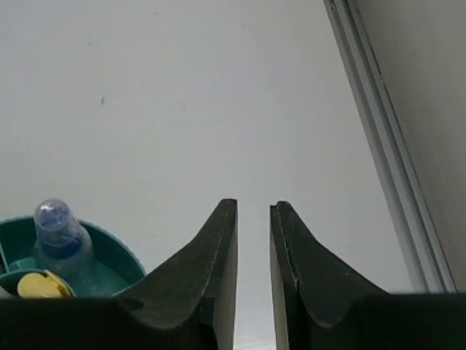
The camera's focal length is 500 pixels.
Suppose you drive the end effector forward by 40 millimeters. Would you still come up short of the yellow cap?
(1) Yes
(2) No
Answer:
2
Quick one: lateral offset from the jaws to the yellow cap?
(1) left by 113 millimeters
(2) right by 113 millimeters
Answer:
1
